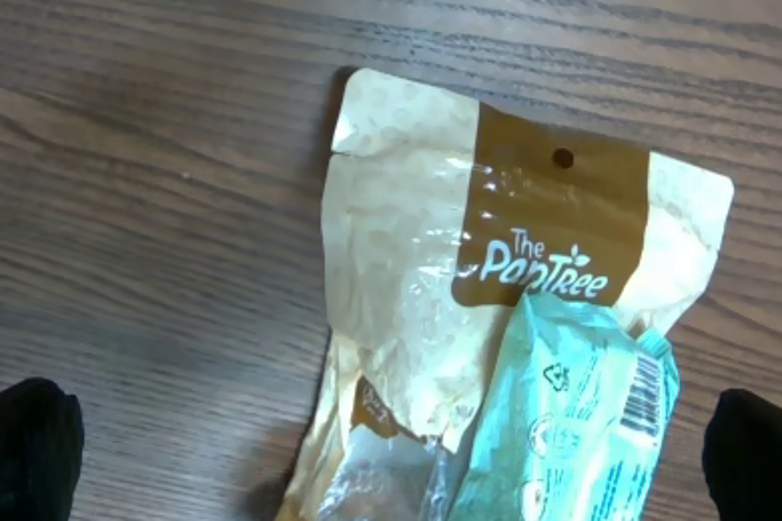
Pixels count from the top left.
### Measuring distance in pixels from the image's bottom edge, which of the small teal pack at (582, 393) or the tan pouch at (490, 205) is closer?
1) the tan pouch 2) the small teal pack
2

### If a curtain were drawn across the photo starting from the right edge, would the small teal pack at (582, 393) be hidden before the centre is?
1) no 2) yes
2

